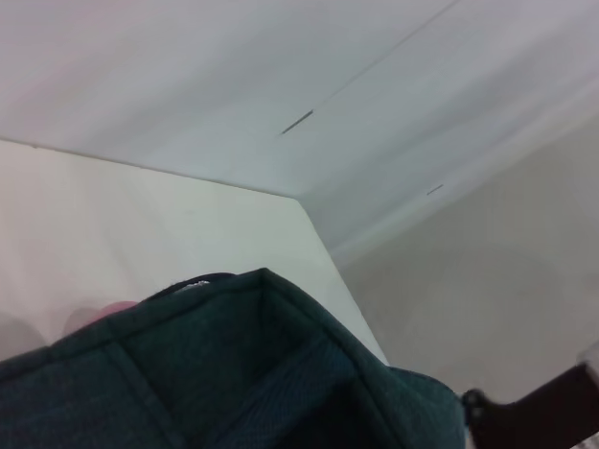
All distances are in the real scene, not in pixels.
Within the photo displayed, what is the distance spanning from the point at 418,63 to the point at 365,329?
410 millimetres

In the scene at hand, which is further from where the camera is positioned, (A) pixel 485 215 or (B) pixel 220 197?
(A) pixel 485 215

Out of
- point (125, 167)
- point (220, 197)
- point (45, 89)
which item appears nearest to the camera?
point (45, 89)

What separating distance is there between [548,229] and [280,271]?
95.1 centimetres

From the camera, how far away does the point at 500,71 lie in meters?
0.809

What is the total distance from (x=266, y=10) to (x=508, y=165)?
44.42 inches

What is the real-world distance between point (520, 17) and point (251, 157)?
13.68 inches

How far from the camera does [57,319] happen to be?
401mm

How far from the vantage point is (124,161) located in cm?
56.1

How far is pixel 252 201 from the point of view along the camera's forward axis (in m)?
0.779

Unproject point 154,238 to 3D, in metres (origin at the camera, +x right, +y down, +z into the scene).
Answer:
(-0.136, 0.013, 0.547)

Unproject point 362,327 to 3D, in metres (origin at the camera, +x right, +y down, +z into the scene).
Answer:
(0.096, 0.156, 0.885)

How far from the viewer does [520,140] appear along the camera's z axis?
1.256m

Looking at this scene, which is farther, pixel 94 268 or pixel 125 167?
pixel 125 167

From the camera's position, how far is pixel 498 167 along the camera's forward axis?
1414 millimetres

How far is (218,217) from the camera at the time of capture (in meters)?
0.675

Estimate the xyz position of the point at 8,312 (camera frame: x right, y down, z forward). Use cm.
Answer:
(-18.3, 5.5, 36.9)

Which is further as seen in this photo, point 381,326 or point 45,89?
point 381,326

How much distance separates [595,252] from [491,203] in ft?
0.865

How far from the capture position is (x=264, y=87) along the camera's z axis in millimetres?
553

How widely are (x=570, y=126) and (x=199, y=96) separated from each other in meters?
1.125

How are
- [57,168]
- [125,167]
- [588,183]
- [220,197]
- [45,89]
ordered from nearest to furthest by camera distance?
[45,89], [57,168], [125,167], [220,197], [588,183]

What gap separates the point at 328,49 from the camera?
543 millimetres
